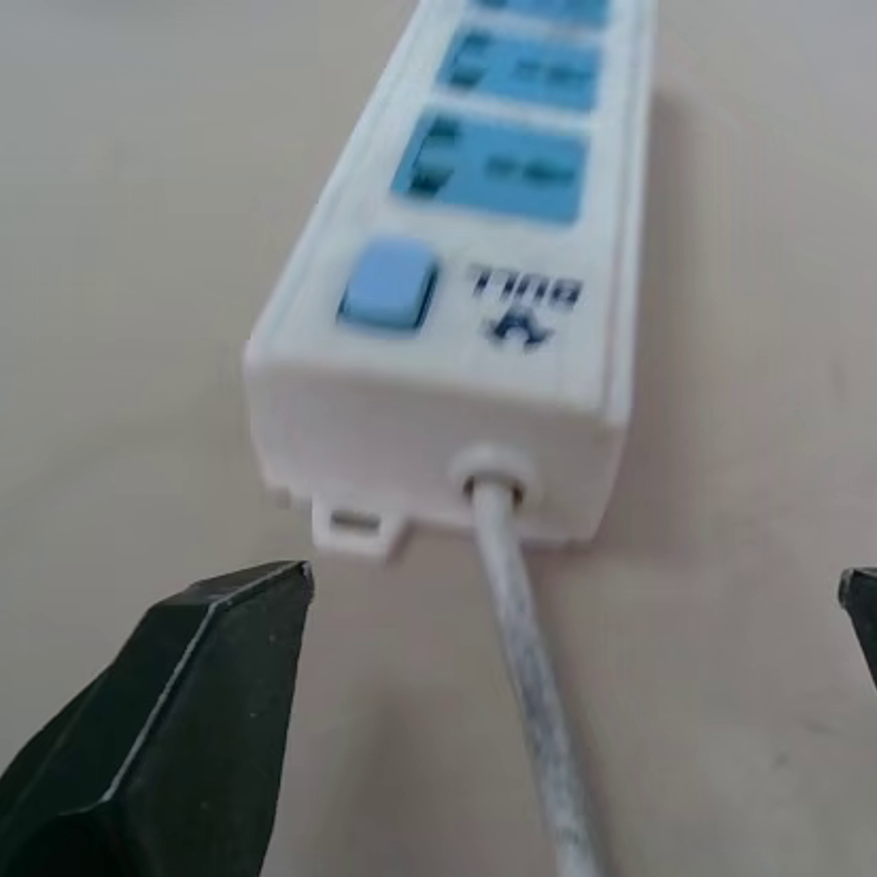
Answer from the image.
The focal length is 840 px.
What's the actual width across the blue end switch at (x=391, y=281) in cm?
1.3 centimeters
If you stretched a string from the power strip at (x=444, y=340) straight to the blue end switch at (x=391, y=281), how long would it be in cm?
1.4 centimeters
